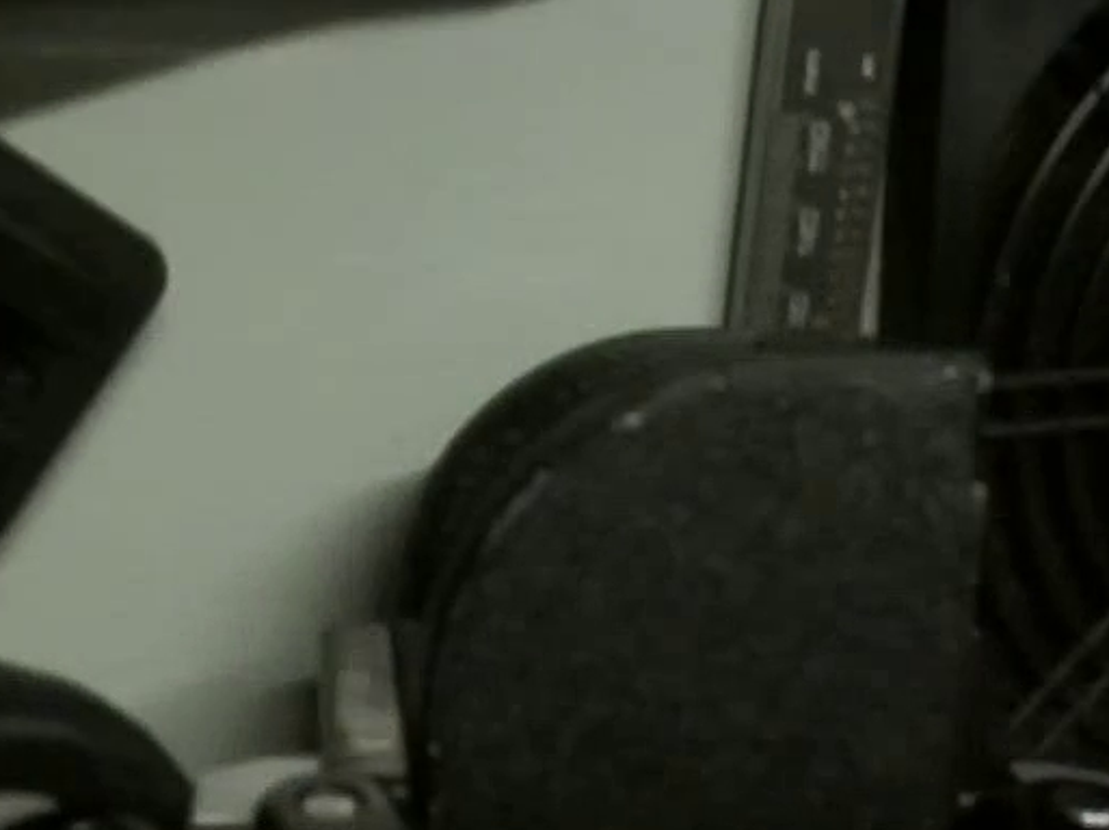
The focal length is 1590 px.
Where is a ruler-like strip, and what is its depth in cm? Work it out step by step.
Position in the image: (835, 24)
Edge pixels: (761, 16), (903, 31)
Apparent size = √((903 - 761)² + (31 - 16)²) = 143 px
True size ≈ 1.7 cm
Distance from the camera = focal length · true size / apparent size = 1590 · 1.7 / 143 = 18.9 cm
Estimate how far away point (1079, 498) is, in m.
0.199
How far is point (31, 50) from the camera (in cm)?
16.9
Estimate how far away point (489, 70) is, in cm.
17.9
